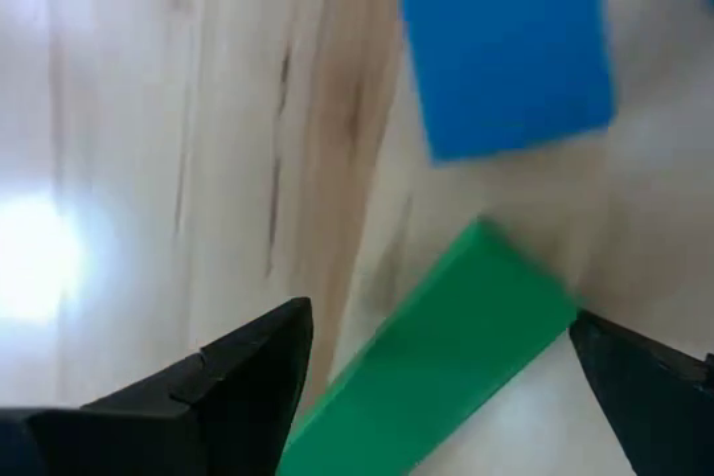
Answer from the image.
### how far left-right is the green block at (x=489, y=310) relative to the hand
It's 1 cm right.

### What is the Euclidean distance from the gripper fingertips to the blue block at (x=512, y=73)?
The blue block at (x=512, y=73) is 6 cm away.

